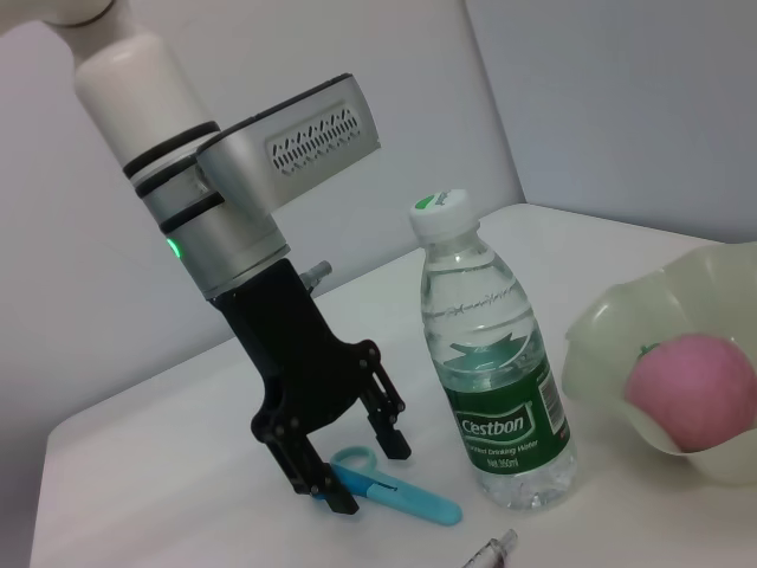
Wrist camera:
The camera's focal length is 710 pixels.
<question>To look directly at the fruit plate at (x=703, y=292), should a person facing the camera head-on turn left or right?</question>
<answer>Left.</answer>
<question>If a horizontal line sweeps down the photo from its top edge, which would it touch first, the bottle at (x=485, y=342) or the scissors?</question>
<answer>The bottle.</answer>
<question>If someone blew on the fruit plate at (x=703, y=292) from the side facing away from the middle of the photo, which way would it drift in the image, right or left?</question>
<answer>Left.</answer>
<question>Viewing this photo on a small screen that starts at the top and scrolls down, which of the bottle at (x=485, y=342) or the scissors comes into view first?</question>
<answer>The bottle.</answer>
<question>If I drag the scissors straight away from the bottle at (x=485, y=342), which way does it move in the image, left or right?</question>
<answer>Left.</answer>
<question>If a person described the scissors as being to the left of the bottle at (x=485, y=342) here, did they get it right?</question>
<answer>Yes.</answer>
